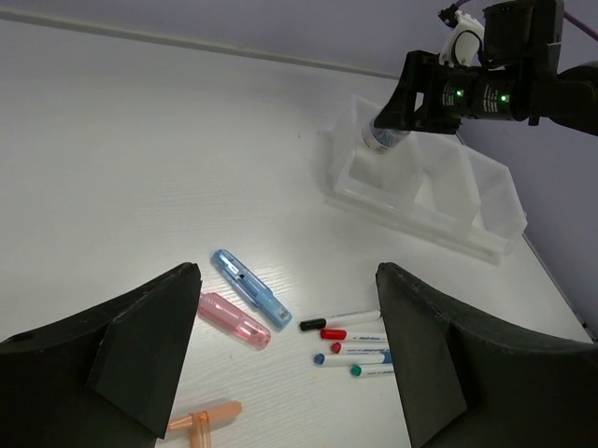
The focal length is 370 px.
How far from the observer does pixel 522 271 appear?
2.291 feet

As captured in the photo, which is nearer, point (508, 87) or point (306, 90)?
point (508, 87)

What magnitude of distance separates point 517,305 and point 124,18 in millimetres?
816

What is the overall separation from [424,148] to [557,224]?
346mm

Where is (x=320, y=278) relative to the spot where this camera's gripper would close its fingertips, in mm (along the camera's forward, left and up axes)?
(337, -30, -49)

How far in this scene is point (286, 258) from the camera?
481 millimetres

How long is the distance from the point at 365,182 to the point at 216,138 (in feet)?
0.823

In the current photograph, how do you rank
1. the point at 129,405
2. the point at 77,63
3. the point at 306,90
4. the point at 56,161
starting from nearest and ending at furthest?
the point at 129,405 < the point at 56,161 < the point at 77,63 < the point at 306,90

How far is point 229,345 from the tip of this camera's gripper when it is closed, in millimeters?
275

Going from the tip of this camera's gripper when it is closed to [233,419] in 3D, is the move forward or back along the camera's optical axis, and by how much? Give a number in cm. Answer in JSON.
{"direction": "forward", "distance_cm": 20.7}

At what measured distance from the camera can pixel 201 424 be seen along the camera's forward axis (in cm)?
32.7

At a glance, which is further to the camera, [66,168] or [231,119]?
[231,119]

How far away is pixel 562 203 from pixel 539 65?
0.499m

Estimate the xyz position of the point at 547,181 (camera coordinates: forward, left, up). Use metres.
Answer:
(0.764, -0.518, 0.101)

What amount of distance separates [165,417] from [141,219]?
34.8cm

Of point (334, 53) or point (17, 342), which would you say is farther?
point (334, 53)

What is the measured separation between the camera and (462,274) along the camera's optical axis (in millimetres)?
615

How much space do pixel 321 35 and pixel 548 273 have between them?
676 mm

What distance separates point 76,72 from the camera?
49.1cm

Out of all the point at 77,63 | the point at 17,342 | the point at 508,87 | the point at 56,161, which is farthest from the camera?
the point at 77,63

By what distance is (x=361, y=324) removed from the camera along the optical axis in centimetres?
47.9

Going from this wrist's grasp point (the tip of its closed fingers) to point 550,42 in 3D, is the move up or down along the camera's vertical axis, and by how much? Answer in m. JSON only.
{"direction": "up", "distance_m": 0.200}

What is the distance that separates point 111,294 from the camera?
367mm

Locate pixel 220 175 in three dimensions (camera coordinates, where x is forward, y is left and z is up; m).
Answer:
(0.504, 0.111, 0.075)

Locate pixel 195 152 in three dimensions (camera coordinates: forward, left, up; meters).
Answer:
(0.506, 0.147, 0.106)

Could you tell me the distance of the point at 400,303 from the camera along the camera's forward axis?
0.117 m

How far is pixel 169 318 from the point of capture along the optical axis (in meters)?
0.116
